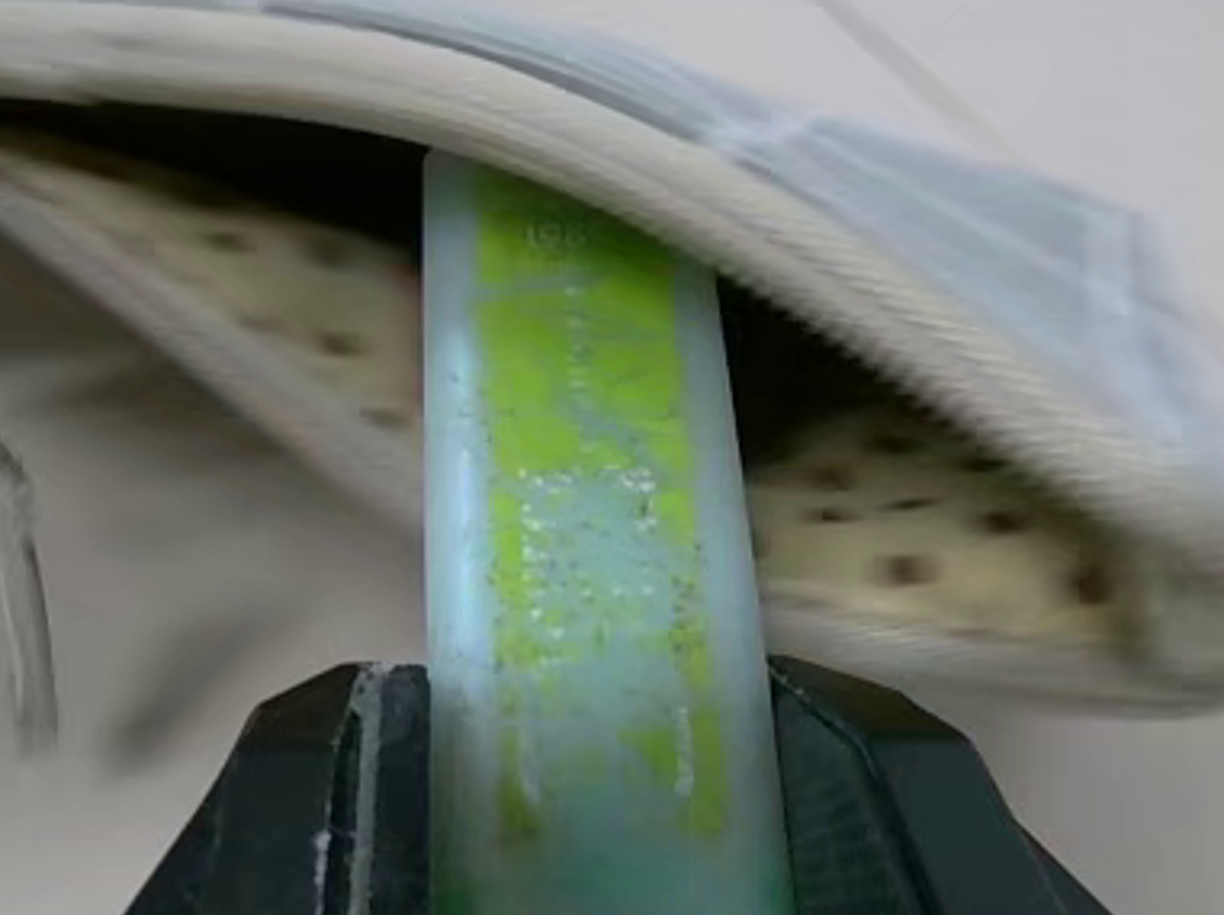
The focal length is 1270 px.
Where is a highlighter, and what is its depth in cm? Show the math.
Location: (586, 762)
Edge pixels: (431, 749), (775, 744)
Size in pixels = √((775 - 431)² + (749 - 744)²) = 344 px
Physical size ≈ 2.4 cm
Depth = focal length × physical size / size in pixels = 1270 × 2.4 / 344 = 8.9 cm
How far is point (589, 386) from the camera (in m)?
0.098
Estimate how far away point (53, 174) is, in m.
0.102
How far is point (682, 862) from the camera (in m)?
0.083
